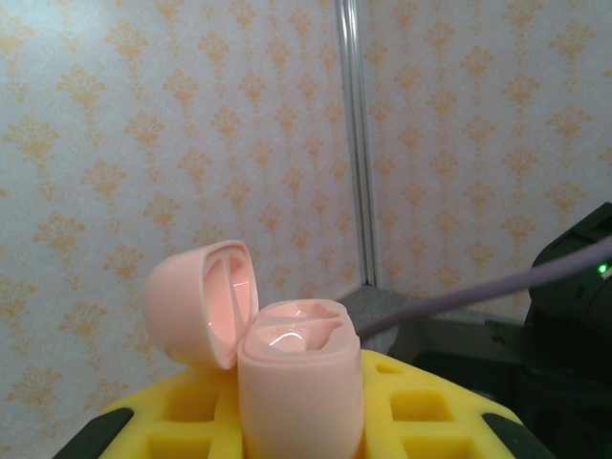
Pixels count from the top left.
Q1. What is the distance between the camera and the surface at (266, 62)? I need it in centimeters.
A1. 70.1

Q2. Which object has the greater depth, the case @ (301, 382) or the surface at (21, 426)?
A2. surface at (21, 426)

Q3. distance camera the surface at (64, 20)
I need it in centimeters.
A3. 47.5

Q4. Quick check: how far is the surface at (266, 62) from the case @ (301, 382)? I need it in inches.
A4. 28.8

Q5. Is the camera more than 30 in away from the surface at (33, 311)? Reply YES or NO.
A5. NO.

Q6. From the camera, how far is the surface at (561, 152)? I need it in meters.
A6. 0.622

